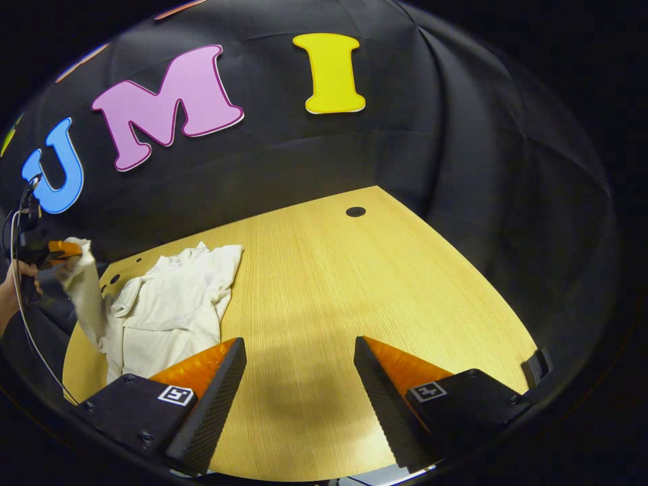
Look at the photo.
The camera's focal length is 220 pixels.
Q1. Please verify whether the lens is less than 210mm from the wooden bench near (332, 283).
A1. Nope.

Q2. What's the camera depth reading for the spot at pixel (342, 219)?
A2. 567mm.

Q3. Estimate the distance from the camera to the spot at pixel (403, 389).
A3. 75mm.

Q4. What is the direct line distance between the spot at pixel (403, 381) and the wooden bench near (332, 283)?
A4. 304mm.

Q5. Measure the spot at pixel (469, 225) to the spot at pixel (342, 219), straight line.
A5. 441mm.

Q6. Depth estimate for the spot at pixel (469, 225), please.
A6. 606mm.

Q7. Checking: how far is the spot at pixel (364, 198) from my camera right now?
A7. 651mm.

